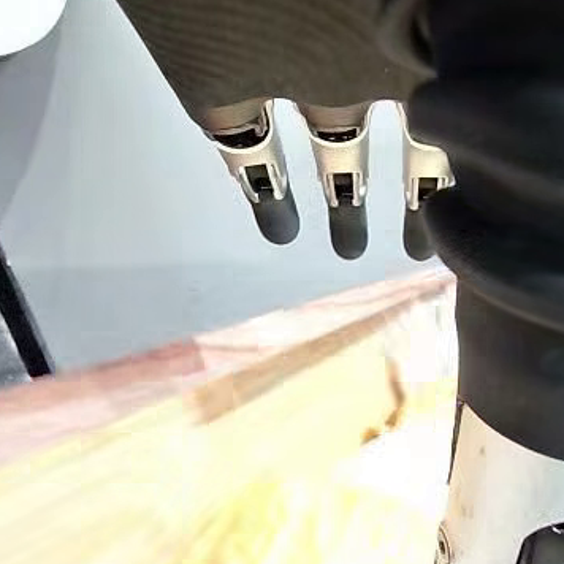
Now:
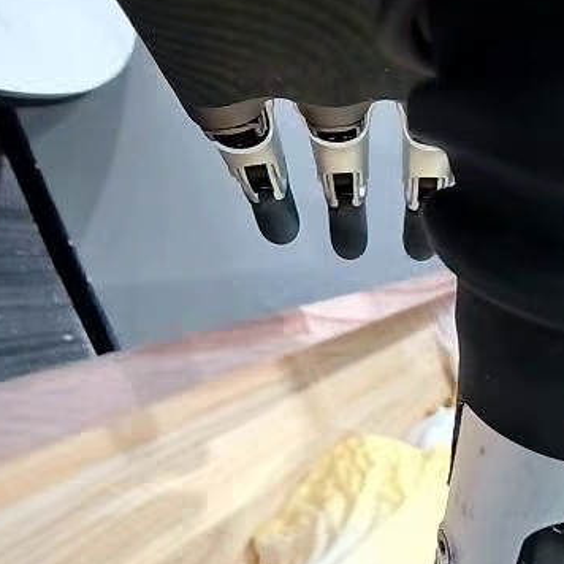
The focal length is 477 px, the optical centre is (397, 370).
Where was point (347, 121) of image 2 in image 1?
on the gripper
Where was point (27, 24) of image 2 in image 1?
out of view
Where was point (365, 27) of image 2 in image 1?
on the gripper
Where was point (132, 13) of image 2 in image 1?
on the gripper
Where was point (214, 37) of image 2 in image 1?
on the gripper
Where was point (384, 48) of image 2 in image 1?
on the gripper
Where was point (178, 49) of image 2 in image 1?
on the gripper
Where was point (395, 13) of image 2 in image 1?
on the gripper
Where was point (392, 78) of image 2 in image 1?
on the gripper
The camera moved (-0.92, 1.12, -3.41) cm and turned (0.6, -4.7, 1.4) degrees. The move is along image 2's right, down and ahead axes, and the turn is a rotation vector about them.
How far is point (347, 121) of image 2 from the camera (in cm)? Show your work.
In image 1: it moves with the camera, so can't triangulate
Depth ≈ 13.8 cm
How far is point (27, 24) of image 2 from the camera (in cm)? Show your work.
In image 1: out of view, so can't triangulate
Depth ≈ 49.8 cm
